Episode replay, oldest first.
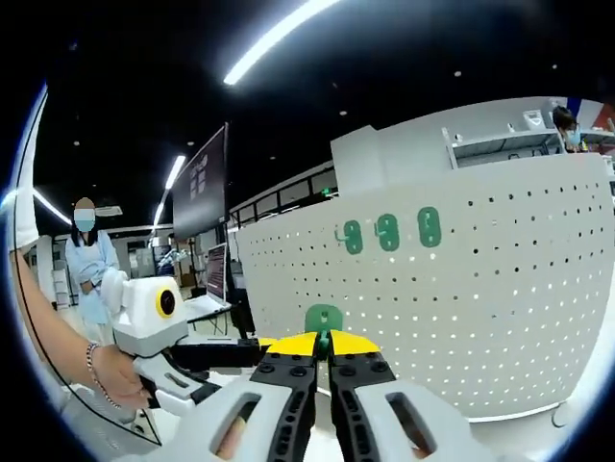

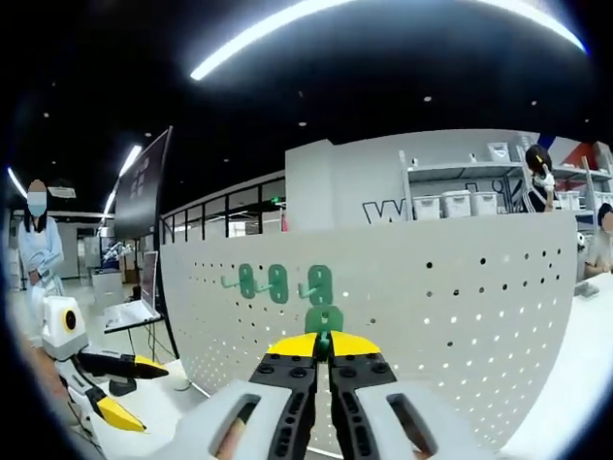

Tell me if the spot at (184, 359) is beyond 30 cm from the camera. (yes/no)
Yes
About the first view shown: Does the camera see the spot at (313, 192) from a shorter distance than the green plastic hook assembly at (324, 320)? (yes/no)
No
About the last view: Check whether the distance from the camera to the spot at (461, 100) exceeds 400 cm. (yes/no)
No
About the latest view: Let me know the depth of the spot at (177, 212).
525.0 cm
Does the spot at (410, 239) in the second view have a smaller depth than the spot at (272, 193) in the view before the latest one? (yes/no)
Yes
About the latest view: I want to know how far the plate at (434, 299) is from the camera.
14.6 cm
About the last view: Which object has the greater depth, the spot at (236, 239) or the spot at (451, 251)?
The spot at (236, 239)
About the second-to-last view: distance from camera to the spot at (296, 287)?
35.3 cm
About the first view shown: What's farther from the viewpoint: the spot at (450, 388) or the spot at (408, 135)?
The spot at (408, 135)
